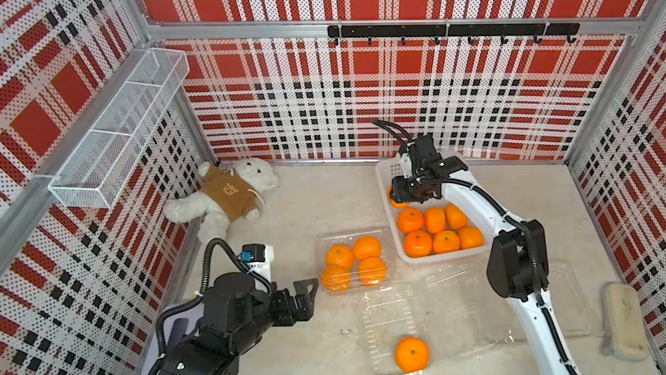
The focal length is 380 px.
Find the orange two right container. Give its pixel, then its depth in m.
(417, 243), 0.975 m
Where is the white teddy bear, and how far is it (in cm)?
(225, 194), 105.2 cm
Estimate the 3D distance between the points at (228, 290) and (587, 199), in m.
1.099
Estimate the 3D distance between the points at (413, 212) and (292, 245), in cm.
34.8
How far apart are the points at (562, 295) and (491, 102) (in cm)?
57.0
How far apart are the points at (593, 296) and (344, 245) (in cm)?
64.0
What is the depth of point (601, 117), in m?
1.095
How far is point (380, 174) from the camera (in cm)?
106.6
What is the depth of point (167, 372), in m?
0.482
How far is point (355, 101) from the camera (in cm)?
111.4
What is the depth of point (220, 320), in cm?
51.1
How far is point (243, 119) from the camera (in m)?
1.151
